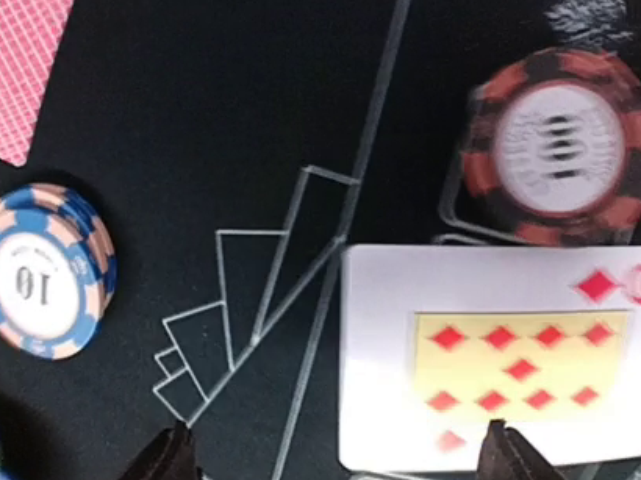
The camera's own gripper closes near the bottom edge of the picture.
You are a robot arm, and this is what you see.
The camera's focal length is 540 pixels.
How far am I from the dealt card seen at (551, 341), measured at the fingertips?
61 mm
